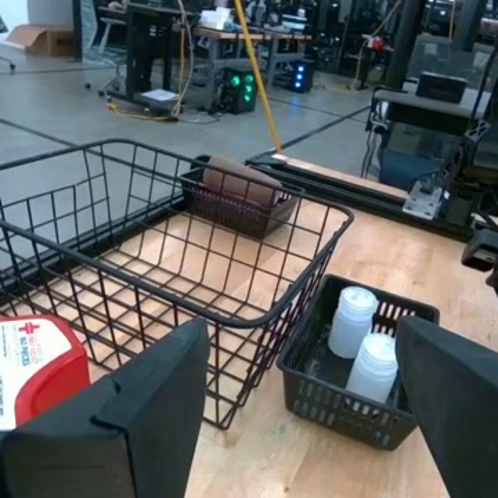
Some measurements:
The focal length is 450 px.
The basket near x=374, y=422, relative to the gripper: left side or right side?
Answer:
Right.
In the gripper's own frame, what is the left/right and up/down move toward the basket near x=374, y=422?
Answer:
Right 2.7 in, then down 6.6 in.
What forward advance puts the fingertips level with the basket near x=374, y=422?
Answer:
~6.5 in.
